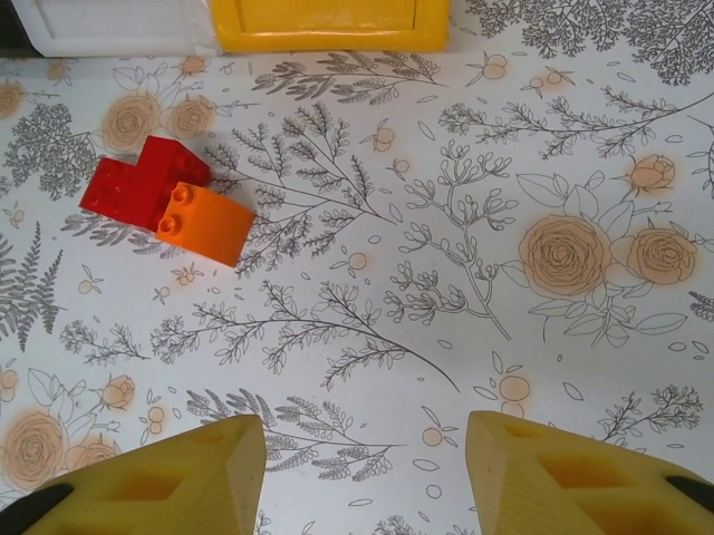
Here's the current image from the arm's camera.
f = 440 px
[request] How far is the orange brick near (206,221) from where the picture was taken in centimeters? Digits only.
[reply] 21.5
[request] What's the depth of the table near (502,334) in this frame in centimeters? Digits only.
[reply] 19.9
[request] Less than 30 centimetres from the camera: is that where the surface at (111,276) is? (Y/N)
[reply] Y
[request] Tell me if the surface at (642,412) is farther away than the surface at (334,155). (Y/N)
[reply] N
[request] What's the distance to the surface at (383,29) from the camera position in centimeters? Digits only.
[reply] 20.6
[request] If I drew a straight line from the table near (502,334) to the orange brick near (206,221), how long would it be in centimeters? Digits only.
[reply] 15.1
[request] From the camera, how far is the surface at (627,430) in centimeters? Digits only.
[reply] 18.0
